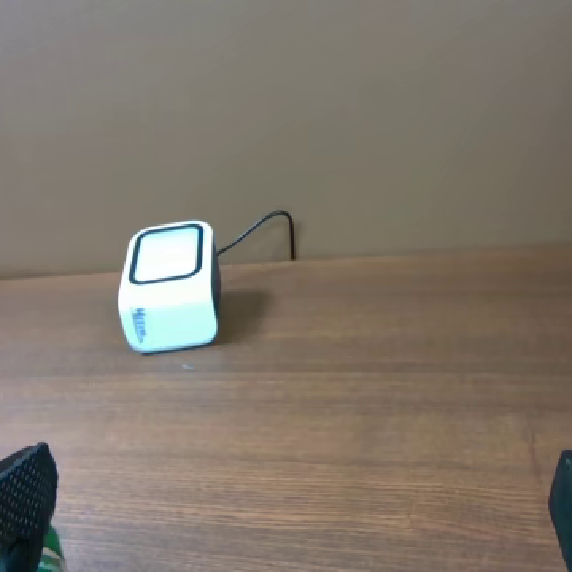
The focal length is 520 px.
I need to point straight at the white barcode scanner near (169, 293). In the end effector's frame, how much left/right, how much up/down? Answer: left by 4.9 inches / down by 5.2 inches
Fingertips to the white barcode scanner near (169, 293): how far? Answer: ~15.7 inches
